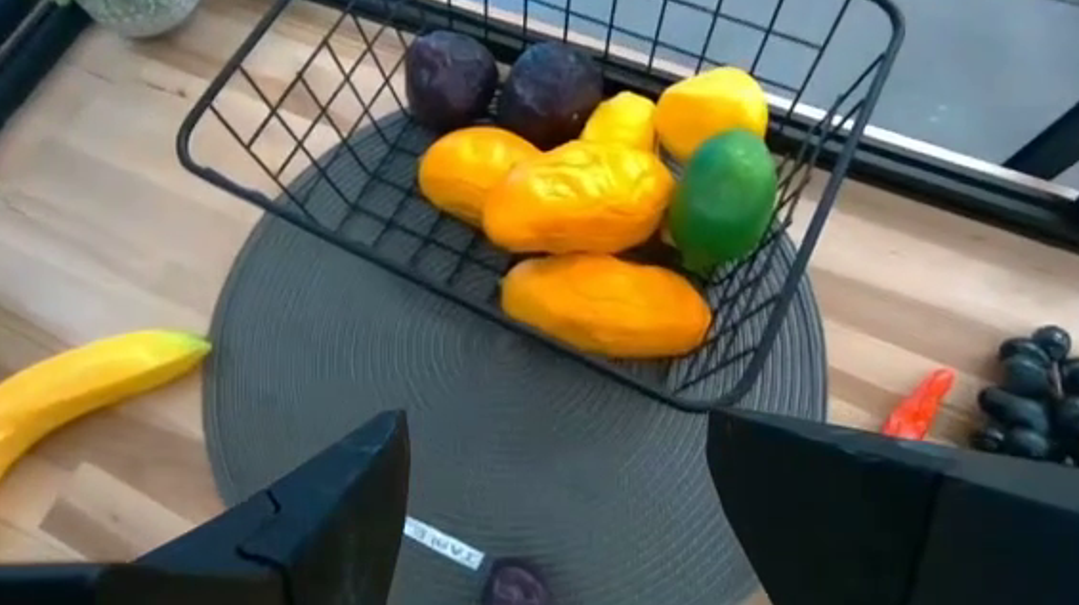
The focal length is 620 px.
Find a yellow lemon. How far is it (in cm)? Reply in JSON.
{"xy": [713, 109], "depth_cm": 33.0}
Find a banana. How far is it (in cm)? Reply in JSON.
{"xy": [37, 426], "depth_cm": 36.4}
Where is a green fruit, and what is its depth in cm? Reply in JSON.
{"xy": [728, 193], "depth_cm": 29.6}
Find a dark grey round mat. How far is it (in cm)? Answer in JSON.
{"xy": [512, 458], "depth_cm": 35.3}
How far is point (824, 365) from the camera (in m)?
0.356
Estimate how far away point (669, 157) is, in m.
0.377
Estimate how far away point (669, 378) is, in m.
0.361
